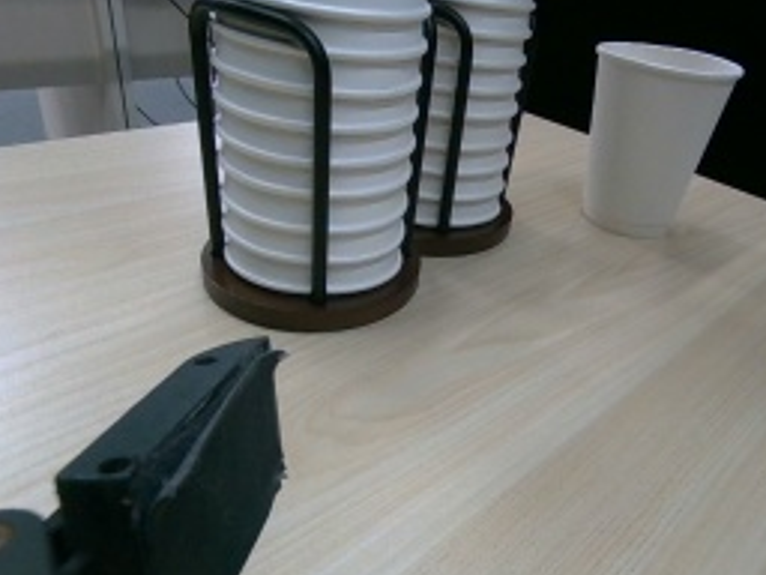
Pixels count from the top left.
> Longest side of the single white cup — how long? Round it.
Estimated 12 centimeters.
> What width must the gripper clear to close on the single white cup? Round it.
I'd say 7 centimeters.
